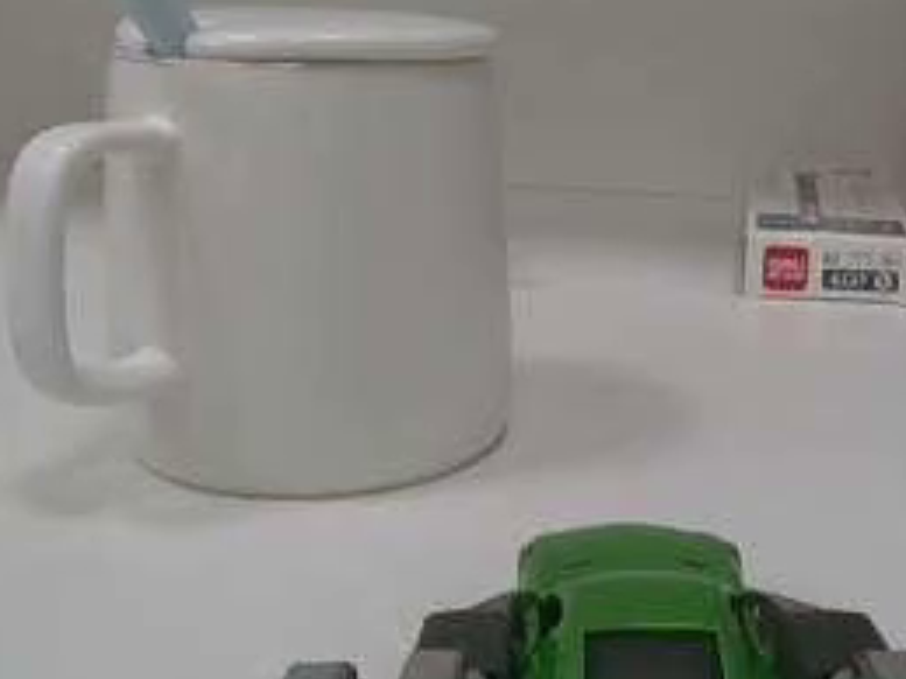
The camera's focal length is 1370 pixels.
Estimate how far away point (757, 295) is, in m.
0.458
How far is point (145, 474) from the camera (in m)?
0.297
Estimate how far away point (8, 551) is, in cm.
25.8
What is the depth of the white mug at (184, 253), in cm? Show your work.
Physical span ≈ 10.3 cm
Opposite edges: (8, 253), (505, 253)
Apparent span = 505 − 8 = 497 px
Distance from the camera = focal length × physical span / apparent span = 1370 × 10.3 / 497 = 28.4 cm
